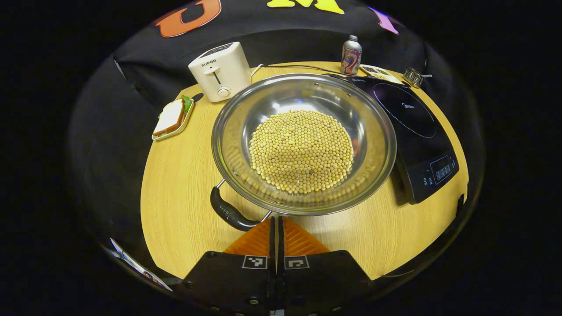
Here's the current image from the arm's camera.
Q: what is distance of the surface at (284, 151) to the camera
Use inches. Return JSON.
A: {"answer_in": 8.9}
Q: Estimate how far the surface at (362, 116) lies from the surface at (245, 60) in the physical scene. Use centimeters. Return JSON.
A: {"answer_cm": 35.5}
